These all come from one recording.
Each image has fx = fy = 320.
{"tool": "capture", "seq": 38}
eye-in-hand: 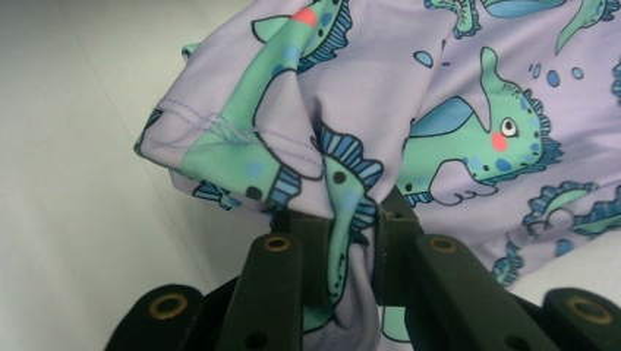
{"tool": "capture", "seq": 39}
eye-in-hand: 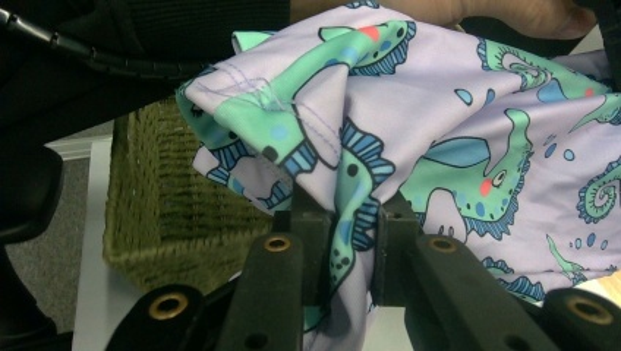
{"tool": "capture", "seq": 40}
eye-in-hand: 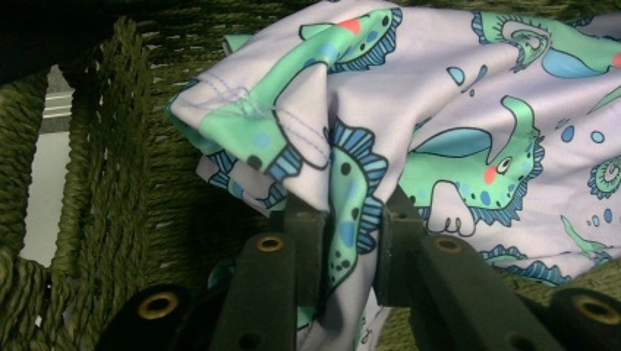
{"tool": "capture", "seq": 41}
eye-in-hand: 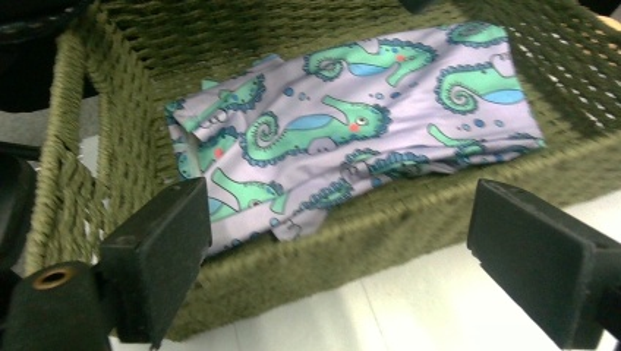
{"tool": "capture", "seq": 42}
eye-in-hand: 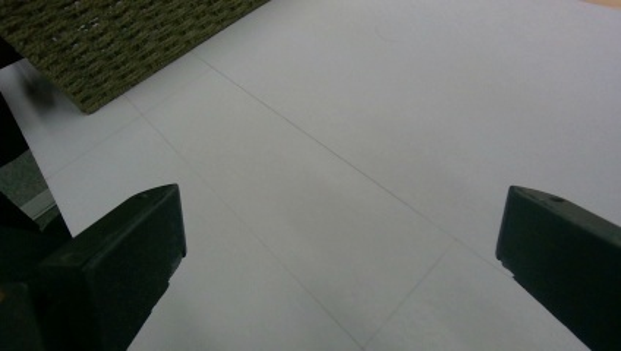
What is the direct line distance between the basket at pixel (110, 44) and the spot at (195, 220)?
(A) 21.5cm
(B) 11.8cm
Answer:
A
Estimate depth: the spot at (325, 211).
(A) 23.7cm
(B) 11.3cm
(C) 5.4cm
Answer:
A
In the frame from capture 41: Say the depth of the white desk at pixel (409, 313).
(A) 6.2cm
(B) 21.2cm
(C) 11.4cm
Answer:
B
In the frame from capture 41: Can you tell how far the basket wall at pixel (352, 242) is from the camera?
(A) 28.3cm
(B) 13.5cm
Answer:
B
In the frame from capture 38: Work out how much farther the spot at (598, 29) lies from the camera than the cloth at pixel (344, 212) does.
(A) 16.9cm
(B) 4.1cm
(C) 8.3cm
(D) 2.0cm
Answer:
C
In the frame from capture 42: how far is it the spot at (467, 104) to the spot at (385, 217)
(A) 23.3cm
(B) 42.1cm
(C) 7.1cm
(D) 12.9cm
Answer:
D
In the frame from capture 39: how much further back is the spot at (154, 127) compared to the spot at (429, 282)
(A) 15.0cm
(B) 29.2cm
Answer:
B
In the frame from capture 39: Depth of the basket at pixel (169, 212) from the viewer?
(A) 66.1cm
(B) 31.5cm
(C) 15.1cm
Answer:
B
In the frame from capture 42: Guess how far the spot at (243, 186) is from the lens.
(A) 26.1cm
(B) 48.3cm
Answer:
A
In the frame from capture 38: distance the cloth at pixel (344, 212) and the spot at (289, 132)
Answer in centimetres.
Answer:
2.5cm
